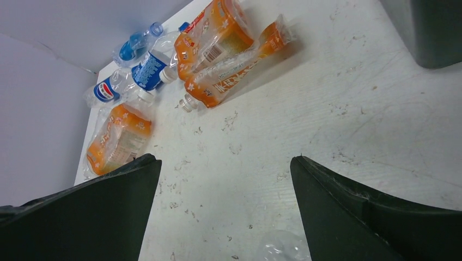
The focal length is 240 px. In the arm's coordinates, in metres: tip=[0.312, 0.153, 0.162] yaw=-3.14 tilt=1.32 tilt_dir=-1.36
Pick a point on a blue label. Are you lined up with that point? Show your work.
Blue label: pixel (145, 72)
Going straight down, the gripper lands at: (315, 187)
Error right in the picture ≈ -0.307 m
Error up in the picture ≈ 0.258 m
Picture right, in the arm's axes = (cos(yaw), sin(yaw)) = (cos(-3.14), sin(-3.14)) = (-1.000, -0.002)
Picture up, in the arm's axes = (-sin(yaw), cos(yaw)) = (0.002, -1.000)
Move = error right * picture right + error up * picture up = -0.307 * (-1.000, -0.002) + 0.258 * (0.002, -1.000) = (0.308, -0.257) m
New position = tip + move = (0.312, 0.153) + (0.308, -0.257) = (0.620, -0.104) m
Length of the move = sqrt(0.308^2 + (-0.257)^2) = 0.401 m
Lined up (within 0.02 m)? 0.401 >= 0.02, so no
